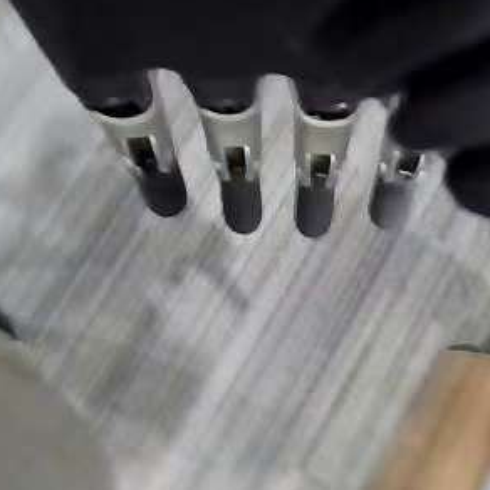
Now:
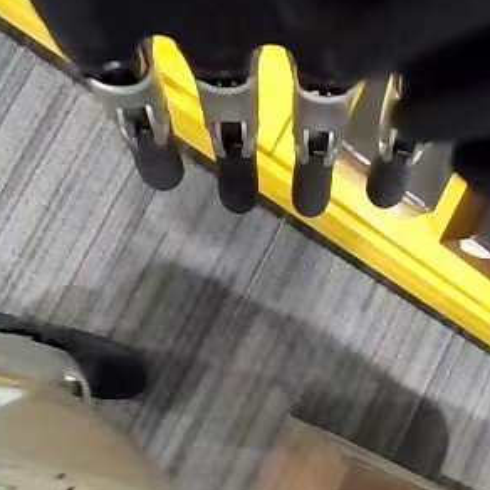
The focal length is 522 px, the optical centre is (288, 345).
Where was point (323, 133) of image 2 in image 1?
on the gripper
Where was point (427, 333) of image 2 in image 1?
out of view
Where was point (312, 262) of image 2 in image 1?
out of view
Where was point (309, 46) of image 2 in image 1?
on the gripper
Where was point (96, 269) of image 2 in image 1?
hidden
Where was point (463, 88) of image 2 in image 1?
on the gripper
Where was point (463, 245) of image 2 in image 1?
out of view
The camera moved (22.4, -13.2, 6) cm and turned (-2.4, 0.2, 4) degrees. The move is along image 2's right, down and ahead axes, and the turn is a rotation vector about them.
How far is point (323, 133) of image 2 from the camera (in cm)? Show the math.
Match in image 1: it moves with the camera, so can't triangulate
Depth by eye ≈ 14.7 cm
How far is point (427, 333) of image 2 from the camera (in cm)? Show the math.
Match in image 1: out of view, so can't triangulate
Depth by eye ≈ 67.4 cm
